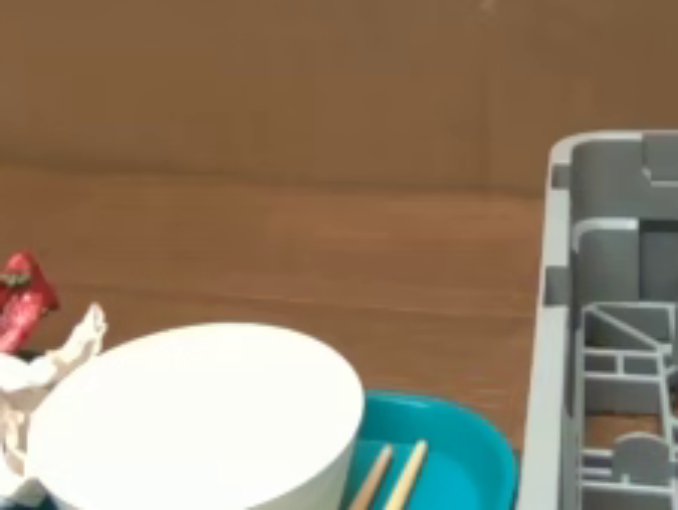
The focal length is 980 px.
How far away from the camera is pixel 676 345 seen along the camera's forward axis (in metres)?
0.414

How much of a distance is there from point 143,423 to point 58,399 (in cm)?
3.3

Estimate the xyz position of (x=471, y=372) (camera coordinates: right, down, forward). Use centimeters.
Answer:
(6.2, 5.4, 45.1)

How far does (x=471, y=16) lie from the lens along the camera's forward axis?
1.927 feet

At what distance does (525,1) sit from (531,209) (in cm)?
12.6

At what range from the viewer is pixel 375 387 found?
17.51 inches

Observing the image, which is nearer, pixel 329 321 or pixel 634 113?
pixel 329 321

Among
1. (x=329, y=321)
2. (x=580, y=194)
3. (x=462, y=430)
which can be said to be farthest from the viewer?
(x=329, y=321)

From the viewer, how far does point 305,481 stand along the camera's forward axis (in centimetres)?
32.1

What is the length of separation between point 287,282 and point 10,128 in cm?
31.0

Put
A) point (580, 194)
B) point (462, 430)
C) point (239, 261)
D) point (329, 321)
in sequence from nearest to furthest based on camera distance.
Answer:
point (462, 430) → point (580, 194) → point (329, 321) → point (239, 261)

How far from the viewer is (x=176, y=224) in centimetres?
63.0

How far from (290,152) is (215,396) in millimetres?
297

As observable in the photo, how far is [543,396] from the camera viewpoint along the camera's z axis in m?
0.262

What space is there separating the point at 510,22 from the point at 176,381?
0.313m

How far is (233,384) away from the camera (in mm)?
403

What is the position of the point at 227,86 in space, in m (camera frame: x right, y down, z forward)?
(-0.074, -0.114, 0.664)

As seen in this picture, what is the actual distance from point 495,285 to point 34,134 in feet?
1.270

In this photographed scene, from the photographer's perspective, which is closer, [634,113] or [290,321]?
[290,321]

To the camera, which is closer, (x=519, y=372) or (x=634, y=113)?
(x=519, y=372)

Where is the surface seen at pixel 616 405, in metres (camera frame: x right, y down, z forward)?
(0.118, 0.064, 0.409)

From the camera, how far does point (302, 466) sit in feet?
1.191

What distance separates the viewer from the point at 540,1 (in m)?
0.570
